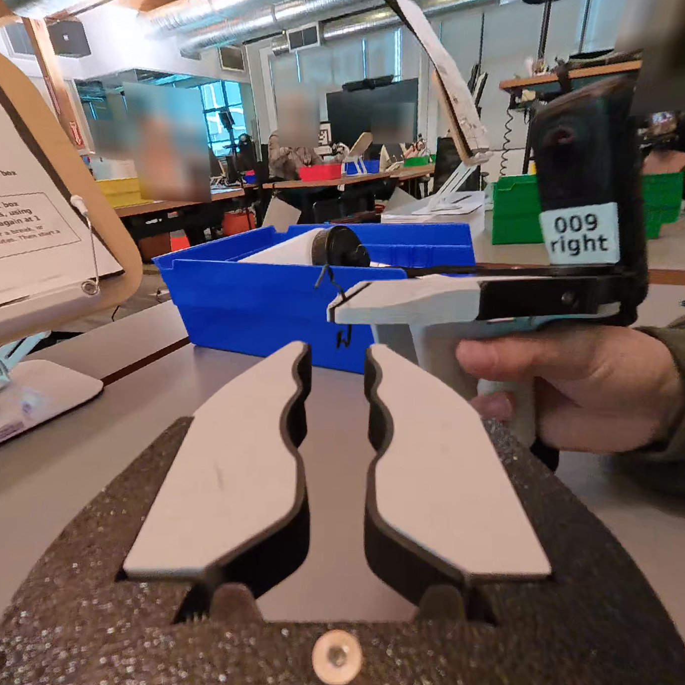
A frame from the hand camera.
Prompt: Of the spot at (173, 509) and the spot at (481, 342), which sits deeper in the scene?
A. the spot at (173, 509)
B. the spot at (481, 342)
Response: B. the spot at (481, 342)

Prompt: Between the spot at (533, 556) and the spot at (423, 208), which is at greater depth?
A. the spot at (423, 208)
B. the spot at (533, 556)
Response: A. the spot at (423, 208)

Prompt: What's the range from the camera to the spot at (486, 296)?
A. 15.7 cm
B. 10.5 cm
Response: A. 15.7 cm

Prompt: How far is the spot at (173, 509) to the spot at (533, 556)?
A. 6.2 cm
B. 3.0 cm
C. 2.1 cm
D. 4.3 cm
Response: A. 6.2 cm

Prompt: Along the viewing direction, how far away is the spot at (187, 559)?
A. 47.3 cm
B. 23.8 cm
C. 12.0 cm
D. 6.1 cm
Response: D. 6.1 cm

Prompt: Say the depth of the spot at (453, 548).
A. 1.9 cm
B. 11.4 cm
C. 6.3 cm
D. 3.5 cm
Response: C. 6.3 cm

Prompt: Give an estimate of the distance between the spot at (453, 548) and the spot at (187, 559).
A. 4.3 cm
B. 2.1 cm
Response: A. 4.3 cm

